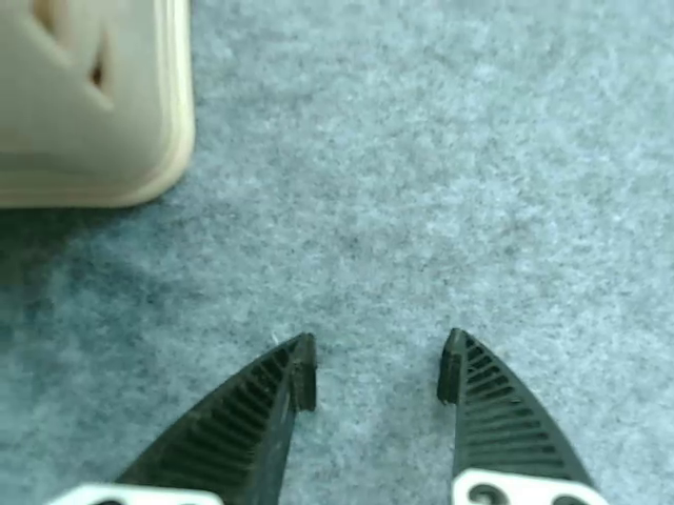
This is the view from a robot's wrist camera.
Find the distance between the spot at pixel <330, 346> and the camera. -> About 13.1 cm
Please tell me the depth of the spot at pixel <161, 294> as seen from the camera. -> About 12.9 cm
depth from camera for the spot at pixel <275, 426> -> About 9.1 cm
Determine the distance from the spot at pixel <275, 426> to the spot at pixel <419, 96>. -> About 9.6 cm
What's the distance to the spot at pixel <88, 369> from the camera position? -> About 12.7 cm
